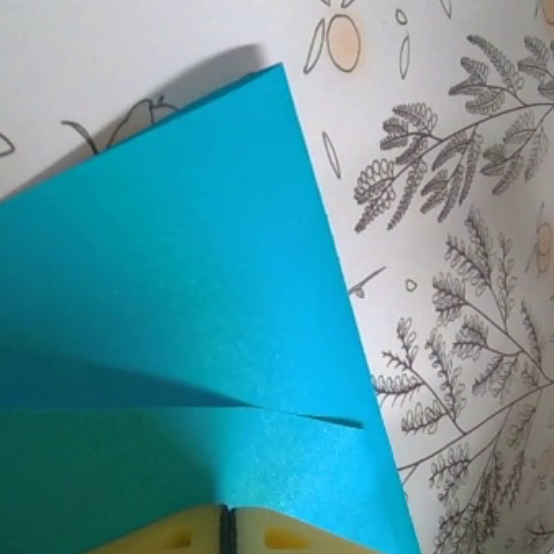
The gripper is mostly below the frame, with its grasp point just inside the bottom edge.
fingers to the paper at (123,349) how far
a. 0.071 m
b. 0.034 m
b. 0.034 m
